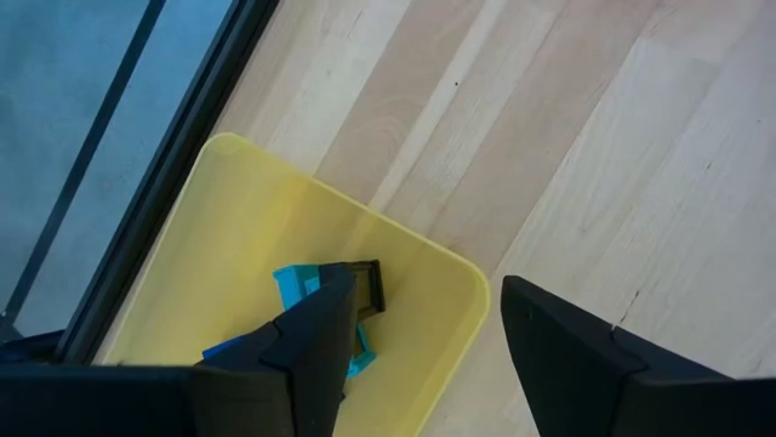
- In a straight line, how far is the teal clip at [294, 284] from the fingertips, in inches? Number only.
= 6.0
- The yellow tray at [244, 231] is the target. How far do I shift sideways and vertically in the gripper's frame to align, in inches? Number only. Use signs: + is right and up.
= (-4.8, -2.0)
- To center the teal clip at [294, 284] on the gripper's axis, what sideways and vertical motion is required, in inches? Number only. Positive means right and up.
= (-2.8, -2.5)
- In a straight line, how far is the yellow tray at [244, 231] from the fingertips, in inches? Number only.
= 8.8
